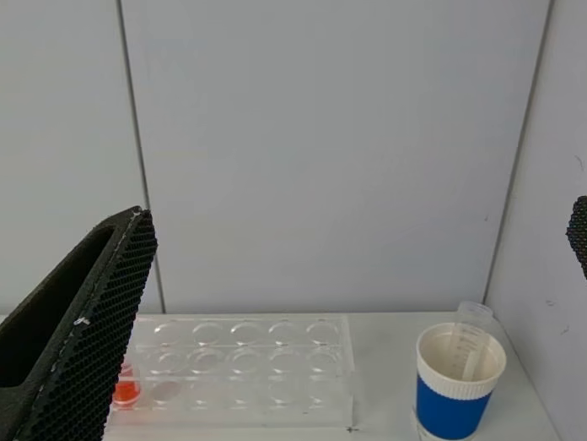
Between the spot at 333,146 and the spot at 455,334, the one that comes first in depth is the spot at 455,334.
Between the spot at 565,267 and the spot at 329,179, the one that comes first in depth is the spot at 565,267.
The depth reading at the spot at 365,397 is 21.3in.
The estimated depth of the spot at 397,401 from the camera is 21.1in.
